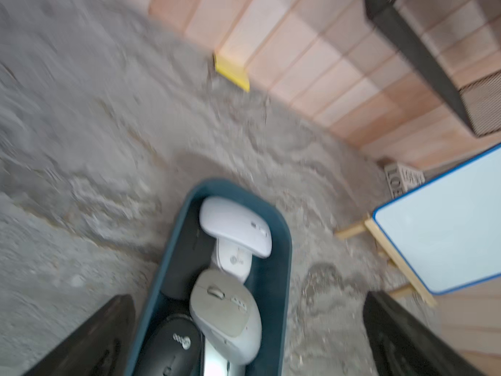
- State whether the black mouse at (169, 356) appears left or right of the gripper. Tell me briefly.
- Easy: left.
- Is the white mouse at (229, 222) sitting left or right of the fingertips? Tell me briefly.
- Left, judging by the image.
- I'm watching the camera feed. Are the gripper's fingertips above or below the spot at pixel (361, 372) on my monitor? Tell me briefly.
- The gripper's fingertips appear above the spot at pixel (361, 372) in the photo.
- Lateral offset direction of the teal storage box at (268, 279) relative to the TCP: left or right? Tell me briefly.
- It's right for the teal storage box at (268, 279).
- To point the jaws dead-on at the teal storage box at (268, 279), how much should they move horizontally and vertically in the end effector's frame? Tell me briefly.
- You'd move 2.7 cm right and 20.0 cm down.
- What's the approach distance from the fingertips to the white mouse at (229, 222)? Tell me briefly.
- Estimated 18.4 cm.
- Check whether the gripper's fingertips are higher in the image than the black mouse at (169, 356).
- Yes.
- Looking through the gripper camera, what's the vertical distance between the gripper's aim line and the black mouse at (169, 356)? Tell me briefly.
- Nudge it 18.3 cm down.
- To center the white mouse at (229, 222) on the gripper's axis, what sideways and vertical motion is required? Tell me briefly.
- It's 2.4 cm left and 11.7 cm down.
